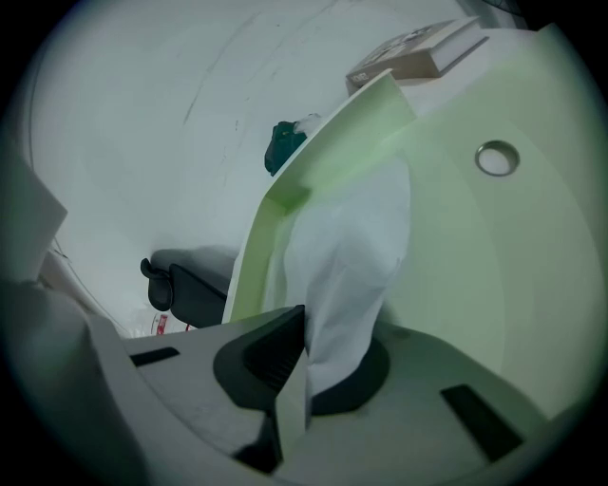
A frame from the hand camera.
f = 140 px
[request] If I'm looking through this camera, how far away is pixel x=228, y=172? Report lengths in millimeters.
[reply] That's 357 mm.
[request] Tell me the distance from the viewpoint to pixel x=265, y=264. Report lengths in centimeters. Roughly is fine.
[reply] Depth: 17 cm.
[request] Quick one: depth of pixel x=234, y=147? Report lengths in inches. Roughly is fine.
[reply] I'd say 13 in.
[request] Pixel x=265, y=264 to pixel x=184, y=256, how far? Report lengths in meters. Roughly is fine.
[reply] They're about 0.61 m apart.
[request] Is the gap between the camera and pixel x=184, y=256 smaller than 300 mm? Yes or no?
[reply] no
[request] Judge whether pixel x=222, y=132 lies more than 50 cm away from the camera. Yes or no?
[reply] no
